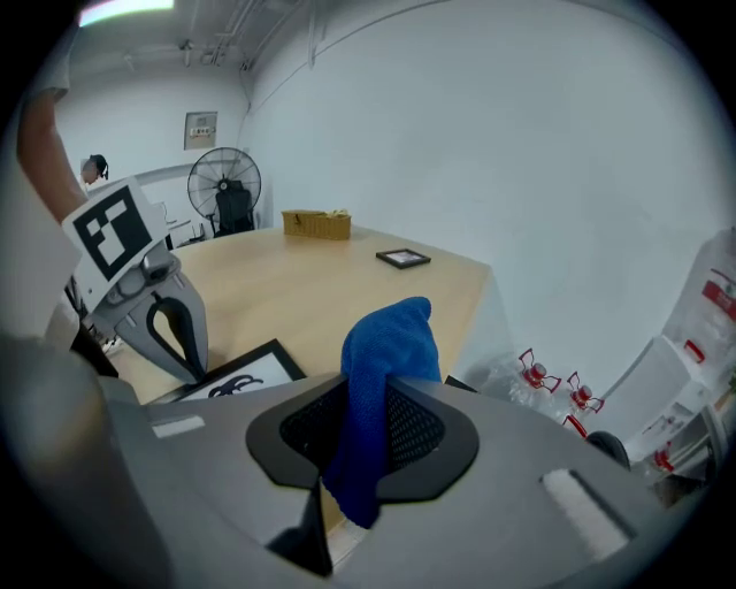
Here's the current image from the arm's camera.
What depth does the camera see the spot at pixel (x=380, y=253) at? (in centimetres)
55.2 cm
What depth does the camera see the spot at pixel (x=337, y=307) at? (in centimetres)
31.0 cm
What depth does the camera see the spot at pixel (x=423, y=175) at? (in centimetres)
66.4 cm
What depth does the camera see the spot at pixel (x=311, y=306) at? (in centimetres)
30.5 cm
What depth does the camera see the spot at pixel (x=252, y=198) at? (in centimetres)
180.4 cm
What depth does the camera see the spot at pixel (x=420, y=443) at? (in centimetres)
6.3 cm
depth from camera for the spot at pixel (x=353, y=297)
(in centimetres)
34.4 cm
